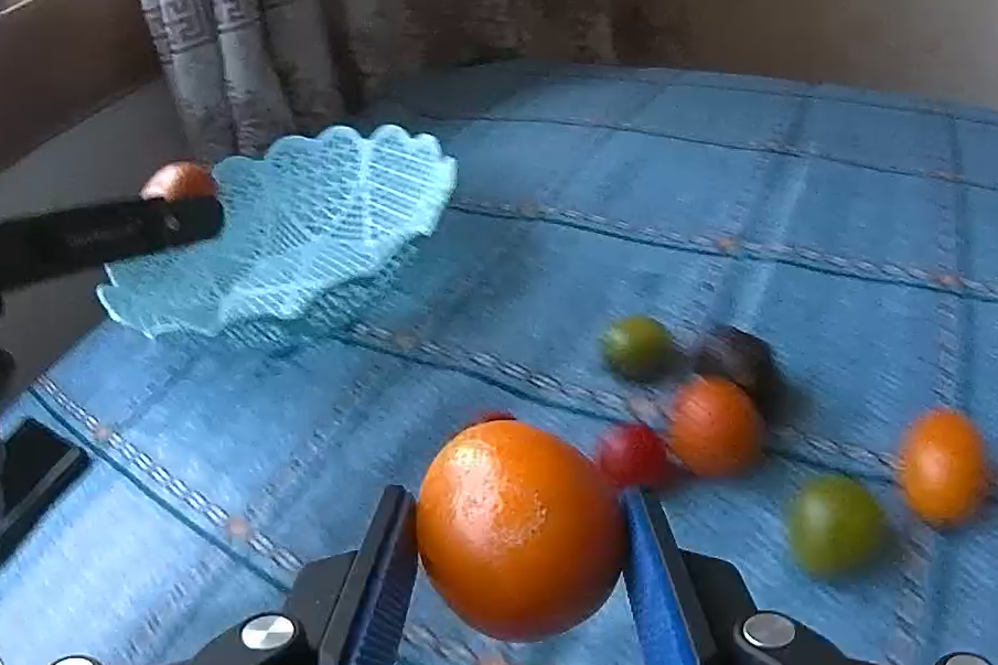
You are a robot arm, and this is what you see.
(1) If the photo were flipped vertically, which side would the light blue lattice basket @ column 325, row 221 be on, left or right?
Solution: left
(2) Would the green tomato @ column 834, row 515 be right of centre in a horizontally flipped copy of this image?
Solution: no
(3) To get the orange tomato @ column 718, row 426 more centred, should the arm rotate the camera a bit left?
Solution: no
